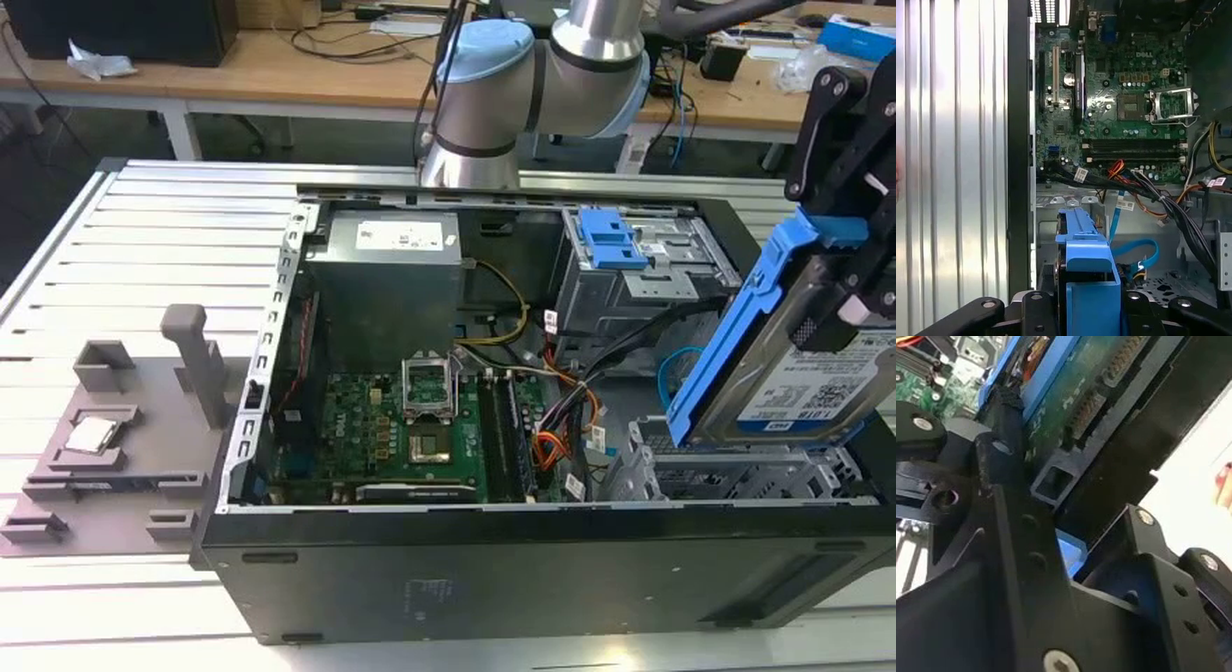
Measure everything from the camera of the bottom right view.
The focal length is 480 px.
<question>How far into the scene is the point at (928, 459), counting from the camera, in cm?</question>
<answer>10.7 centimeters from the camera.</answer>
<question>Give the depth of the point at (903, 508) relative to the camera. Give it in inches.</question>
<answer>4.0 inches, roughly.</answer>
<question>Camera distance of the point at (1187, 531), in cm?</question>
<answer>Close to 56.0 centimeters.</answer>
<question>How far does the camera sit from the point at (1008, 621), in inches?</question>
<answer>2.7 inches.</answer>
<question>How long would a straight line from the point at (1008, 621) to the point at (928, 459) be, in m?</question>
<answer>It comes to 0.053 meters.</answer>
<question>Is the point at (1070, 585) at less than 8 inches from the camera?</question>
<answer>yes</answer>
